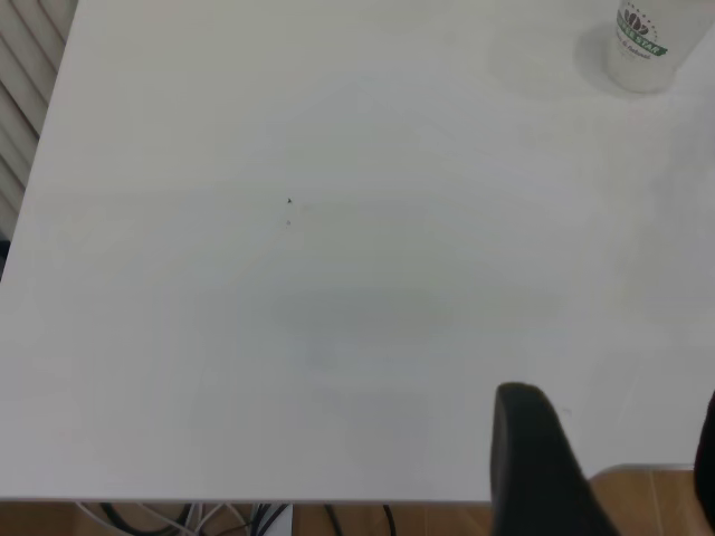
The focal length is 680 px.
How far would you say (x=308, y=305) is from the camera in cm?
53.3

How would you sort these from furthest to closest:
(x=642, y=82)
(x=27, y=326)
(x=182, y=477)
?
(x=642, y=82) → (x=27, y=326) → (x=182, y=477)

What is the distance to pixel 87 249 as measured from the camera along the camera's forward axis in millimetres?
557

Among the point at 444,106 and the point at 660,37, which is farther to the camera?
the point at 444,106

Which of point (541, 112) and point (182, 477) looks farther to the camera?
point (541, 112)

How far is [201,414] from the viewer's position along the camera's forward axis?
500mm

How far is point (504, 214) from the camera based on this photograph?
56.2cm

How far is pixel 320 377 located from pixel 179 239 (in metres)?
0.166

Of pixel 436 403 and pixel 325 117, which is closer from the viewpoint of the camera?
pixel 436 403

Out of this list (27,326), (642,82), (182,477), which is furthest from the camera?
(642,82)

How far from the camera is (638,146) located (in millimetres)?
585

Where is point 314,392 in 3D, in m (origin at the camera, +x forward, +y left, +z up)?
(0.504, 0.037, -0.086)

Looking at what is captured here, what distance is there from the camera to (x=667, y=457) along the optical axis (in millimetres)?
479

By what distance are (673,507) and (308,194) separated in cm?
125.2

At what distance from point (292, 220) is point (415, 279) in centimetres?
11.4

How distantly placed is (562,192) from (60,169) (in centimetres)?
42.4

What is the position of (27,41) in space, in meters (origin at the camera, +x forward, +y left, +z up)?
(0.749, 0.366, 0.255)

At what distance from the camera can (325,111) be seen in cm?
60.9

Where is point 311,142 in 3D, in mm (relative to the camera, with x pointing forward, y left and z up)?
(596, 47, 117)

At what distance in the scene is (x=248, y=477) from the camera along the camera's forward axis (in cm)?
48.1

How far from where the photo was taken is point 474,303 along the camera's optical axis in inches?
20.88

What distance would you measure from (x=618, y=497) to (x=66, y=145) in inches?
51.68

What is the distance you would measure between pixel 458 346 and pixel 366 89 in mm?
253
